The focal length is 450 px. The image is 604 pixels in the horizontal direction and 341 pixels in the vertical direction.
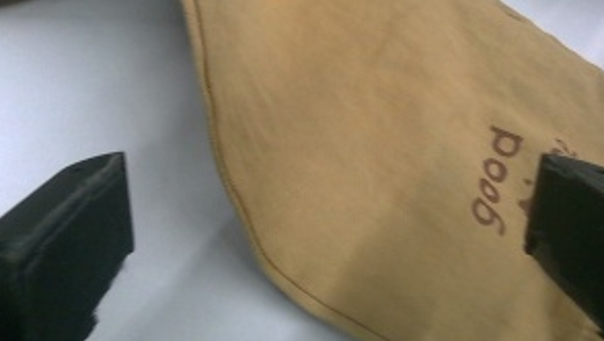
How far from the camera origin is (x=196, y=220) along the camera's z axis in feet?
0.427

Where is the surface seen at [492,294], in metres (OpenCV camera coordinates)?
(0.055, 0.036, 0.134)

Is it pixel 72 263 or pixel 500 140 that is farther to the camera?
pixel 500 140

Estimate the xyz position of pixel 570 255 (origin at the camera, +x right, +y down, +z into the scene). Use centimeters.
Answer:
(4.7, 1.5, 8.0)

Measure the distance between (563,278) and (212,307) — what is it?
82 millimetres

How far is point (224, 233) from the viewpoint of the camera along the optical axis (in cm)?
13.0

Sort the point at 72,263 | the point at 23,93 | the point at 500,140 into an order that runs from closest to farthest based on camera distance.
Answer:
the point at 72,263 < the point at 23,93 < the point at 500,140

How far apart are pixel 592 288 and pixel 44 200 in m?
0.091

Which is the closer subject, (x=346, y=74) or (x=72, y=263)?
(x=72, y=263)

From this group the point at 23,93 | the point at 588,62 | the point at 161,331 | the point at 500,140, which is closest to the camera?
the point at 161,331

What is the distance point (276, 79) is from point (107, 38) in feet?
0.207

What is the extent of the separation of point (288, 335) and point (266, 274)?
17 millimetres

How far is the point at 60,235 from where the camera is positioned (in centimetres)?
6.6

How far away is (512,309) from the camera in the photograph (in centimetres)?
13.2

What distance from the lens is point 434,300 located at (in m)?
0.130

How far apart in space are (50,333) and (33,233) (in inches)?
0.58

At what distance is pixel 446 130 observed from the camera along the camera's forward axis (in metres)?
0.161

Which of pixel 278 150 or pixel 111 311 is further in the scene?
pixel 278 150

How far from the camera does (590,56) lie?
0.635ft

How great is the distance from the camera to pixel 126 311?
115mm

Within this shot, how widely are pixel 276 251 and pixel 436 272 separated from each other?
1.88 inches

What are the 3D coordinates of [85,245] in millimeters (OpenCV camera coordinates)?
(-36, 12, 73)

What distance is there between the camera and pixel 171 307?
118mm
